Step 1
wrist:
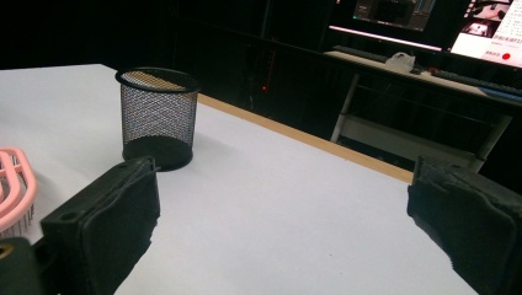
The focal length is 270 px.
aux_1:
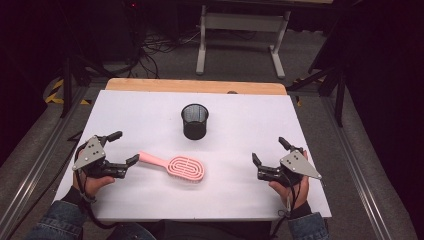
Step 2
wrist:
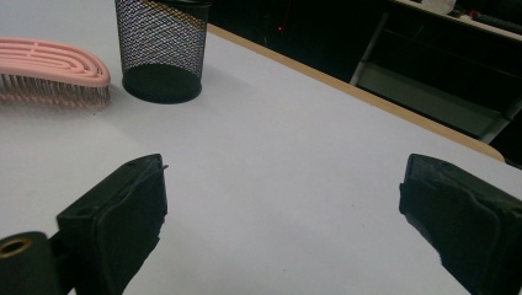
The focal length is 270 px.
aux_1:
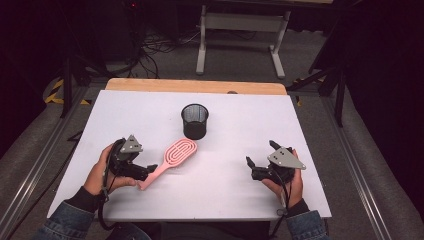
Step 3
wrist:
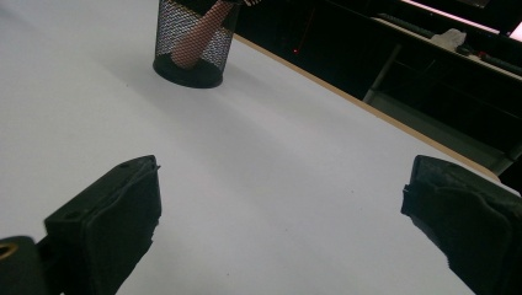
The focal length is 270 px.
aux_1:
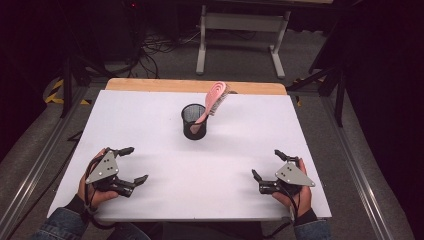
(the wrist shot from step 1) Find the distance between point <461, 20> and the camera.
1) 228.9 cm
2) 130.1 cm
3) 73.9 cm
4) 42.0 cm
2) 130.1 cm
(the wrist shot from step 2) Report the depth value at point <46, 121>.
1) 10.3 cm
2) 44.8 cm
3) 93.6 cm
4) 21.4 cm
4) 21.4 cm
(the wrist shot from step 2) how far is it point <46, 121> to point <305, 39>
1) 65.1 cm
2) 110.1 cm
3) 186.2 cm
3) 186.2 cm
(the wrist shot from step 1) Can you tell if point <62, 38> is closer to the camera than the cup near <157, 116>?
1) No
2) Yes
1) No
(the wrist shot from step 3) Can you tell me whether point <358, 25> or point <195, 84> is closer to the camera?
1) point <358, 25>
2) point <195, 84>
2) point <195, 84>
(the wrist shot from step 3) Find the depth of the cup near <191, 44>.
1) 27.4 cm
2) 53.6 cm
1) 27.4 cm
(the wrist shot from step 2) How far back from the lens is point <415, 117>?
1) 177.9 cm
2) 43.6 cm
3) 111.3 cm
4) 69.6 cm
2) 43.6 cm
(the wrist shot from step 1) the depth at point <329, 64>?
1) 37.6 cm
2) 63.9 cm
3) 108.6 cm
3) 108.6 cm
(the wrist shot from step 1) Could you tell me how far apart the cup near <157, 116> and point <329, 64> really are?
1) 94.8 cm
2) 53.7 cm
1) 94.8 cm
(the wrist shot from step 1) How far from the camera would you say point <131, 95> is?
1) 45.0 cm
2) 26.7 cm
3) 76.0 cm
2) 26.7 cm
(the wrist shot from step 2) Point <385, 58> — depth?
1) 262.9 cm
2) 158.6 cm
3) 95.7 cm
2) 158.6 cm
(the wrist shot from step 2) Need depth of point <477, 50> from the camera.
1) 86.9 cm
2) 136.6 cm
2) 136.6 cm
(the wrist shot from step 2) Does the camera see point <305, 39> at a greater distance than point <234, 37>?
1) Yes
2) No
1) Yes
